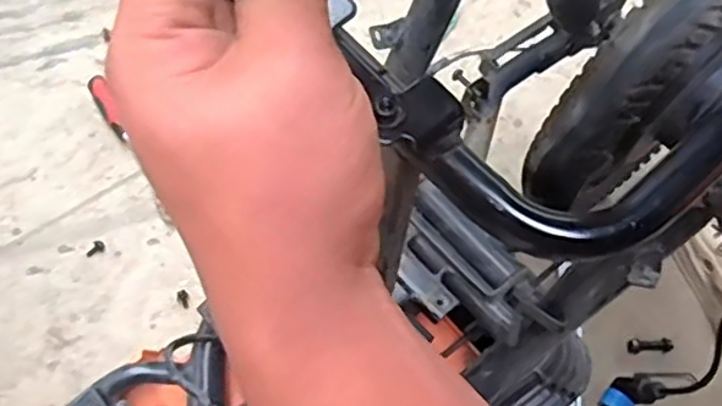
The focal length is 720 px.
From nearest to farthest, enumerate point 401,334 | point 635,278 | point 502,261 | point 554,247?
point 401,334, point 554,247, point 635,278, point 502,261

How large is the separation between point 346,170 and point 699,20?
462 millimetres

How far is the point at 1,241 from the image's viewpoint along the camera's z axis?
928 mm

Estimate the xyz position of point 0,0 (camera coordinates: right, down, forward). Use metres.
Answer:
(-0.547, -0.307, 1.094)

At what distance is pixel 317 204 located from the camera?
7.46 inches

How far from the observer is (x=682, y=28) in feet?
1.810

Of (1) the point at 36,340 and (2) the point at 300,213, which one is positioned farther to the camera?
(1) the point at 36,340

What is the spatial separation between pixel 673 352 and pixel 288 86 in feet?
2.586

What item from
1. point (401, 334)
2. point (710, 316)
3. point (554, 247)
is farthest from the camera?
point (710, 316)

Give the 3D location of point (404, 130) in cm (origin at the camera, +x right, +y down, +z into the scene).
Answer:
(1.5, -2.5, 24.5)

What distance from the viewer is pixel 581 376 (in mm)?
686

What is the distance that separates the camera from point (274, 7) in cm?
19.4

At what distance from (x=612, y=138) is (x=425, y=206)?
167 mm

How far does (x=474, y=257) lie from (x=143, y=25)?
1.426ft

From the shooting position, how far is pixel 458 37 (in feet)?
3.454

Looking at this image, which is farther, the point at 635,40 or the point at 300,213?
the point at 635,40

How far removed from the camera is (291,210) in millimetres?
188

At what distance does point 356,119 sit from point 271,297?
0.174 feet

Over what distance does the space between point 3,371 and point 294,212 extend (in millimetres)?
798

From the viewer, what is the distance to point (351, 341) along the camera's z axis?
0.200m

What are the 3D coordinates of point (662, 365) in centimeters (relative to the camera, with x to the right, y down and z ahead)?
(35.1, 18.9, 83.9)

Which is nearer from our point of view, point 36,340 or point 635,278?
point 635,278

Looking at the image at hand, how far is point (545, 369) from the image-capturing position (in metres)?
0.628
